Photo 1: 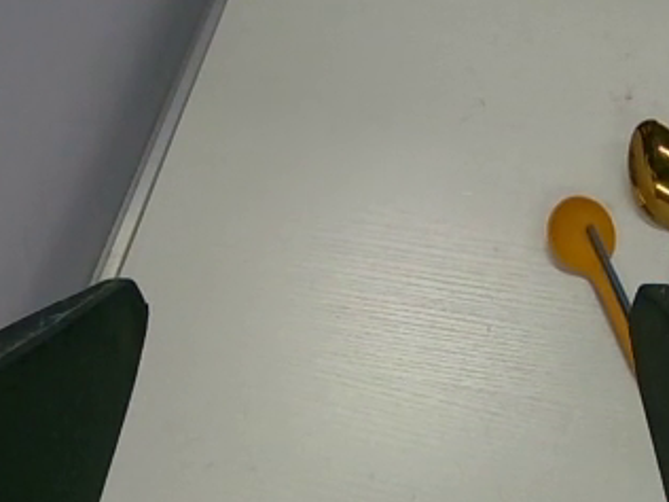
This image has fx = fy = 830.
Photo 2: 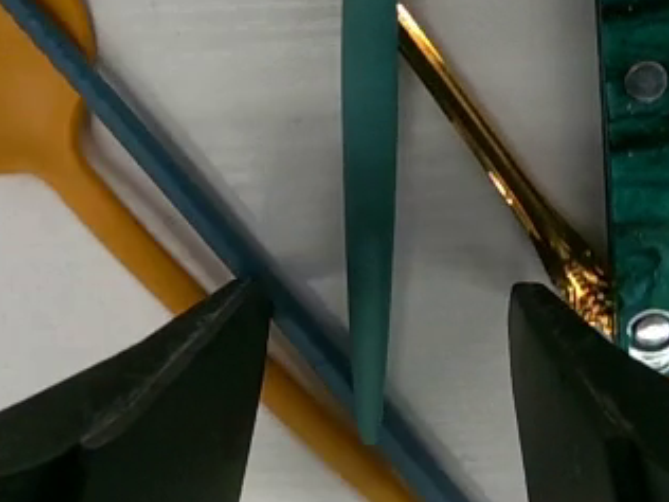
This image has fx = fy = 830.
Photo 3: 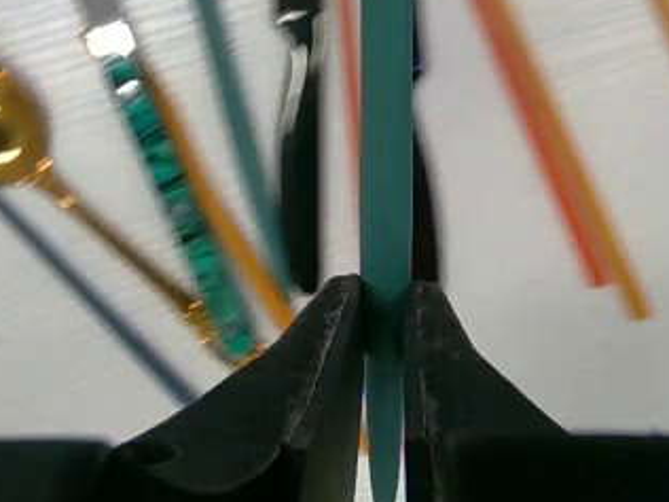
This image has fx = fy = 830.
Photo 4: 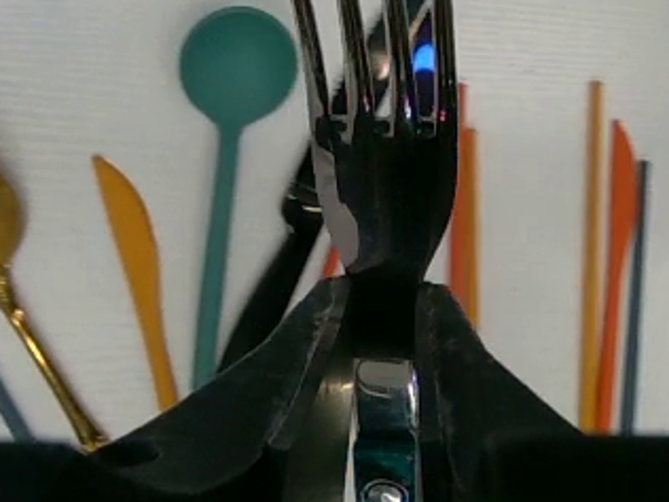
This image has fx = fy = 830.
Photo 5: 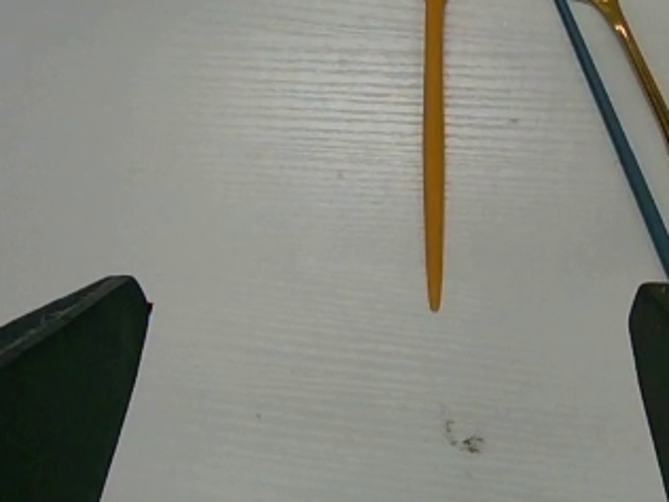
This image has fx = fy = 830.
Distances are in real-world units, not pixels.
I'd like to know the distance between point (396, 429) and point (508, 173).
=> About 11.2 centimeters
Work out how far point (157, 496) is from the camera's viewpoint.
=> About 34.1 centimeters
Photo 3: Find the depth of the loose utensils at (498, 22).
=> About 30.6 centimeters
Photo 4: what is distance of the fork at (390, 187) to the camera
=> About 13.3 centimeters
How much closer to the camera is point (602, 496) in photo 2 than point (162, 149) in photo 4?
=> 23.4 centimeters
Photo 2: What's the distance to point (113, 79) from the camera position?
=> About 14.1 centimeters
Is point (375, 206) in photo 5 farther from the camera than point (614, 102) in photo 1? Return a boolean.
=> False
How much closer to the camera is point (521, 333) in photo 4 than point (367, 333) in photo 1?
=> 11.2 centimeters
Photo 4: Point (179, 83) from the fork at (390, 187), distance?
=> About 18.7 centimeters
